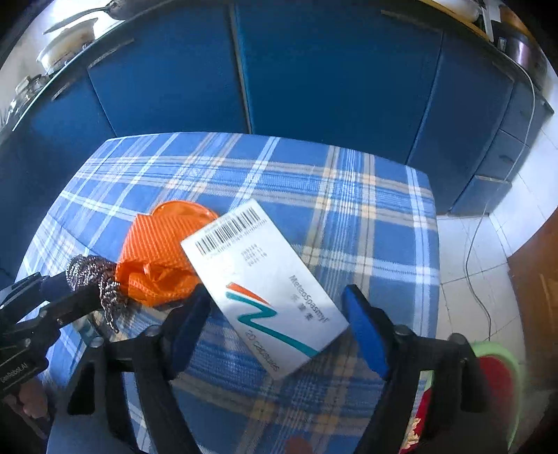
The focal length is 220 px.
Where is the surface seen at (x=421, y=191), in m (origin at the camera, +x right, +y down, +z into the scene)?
(0.138, -0.037, 0.168)

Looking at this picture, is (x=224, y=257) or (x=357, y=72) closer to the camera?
(x=224, y=257)

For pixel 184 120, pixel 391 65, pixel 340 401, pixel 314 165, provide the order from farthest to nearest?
pixel 184 120 > pixel 391 65 > pixel 314 165 > pixel 340 401

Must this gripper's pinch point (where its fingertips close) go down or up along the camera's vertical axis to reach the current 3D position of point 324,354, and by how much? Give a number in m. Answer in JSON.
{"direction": "down", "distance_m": 0.035}

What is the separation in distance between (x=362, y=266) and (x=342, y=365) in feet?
0.22

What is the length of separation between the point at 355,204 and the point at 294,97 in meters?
0.36

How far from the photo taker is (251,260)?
10.8 centimetres

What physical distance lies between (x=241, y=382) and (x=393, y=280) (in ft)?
0.38

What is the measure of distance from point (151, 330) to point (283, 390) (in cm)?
7.9

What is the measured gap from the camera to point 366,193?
17.1 cm

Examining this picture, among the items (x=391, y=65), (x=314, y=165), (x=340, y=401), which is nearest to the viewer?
(x=340, y=401)

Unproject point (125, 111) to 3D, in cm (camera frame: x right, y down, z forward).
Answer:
(-38.4, -30.1, 37.8)

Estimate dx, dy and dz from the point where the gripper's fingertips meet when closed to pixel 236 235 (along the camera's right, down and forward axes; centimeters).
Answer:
(-2.3, -3.4, -1.7)

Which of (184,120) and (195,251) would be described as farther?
(184,120)

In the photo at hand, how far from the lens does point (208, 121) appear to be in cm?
44.7

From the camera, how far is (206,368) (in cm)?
10.6

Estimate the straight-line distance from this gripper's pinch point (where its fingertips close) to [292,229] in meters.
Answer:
0.05

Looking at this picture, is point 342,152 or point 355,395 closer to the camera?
point 355,395

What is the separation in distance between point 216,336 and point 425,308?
139 millimetres

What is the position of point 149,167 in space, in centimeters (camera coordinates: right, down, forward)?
(-16.1, -8.0, 22.7)

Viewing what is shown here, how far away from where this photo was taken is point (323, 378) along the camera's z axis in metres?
0.10

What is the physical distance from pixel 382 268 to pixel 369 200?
6.1cm

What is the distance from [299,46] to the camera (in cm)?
30.3

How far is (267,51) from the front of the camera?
31.1 cm

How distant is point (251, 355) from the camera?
0.11 meters

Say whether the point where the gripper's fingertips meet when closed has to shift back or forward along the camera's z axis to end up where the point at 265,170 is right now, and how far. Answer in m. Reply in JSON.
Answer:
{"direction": "forward", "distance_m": 0.067}

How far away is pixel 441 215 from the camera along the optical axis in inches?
31.00
